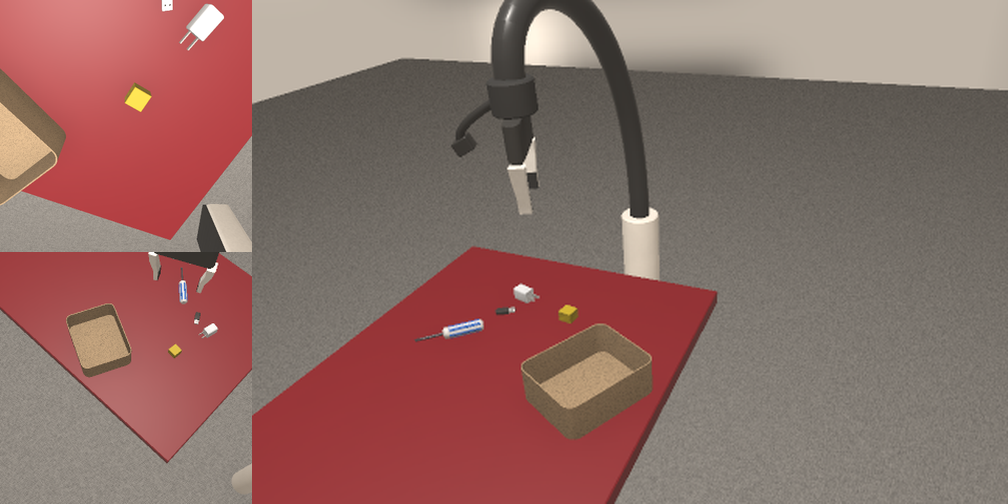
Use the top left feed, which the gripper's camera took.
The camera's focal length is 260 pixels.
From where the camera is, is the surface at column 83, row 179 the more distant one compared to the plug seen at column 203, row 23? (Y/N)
Y.
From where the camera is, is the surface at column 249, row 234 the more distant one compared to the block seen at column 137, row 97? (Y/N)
Y.
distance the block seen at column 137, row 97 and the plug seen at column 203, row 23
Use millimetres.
That's roughly 114 millimetres.
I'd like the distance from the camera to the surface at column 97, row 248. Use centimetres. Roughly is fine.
Depth: 140 centimetres.
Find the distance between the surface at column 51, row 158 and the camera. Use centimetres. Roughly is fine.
The camera is 37 centimetres from the surface at column 51, row 158.
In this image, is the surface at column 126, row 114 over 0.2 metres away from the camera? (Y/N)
Y.
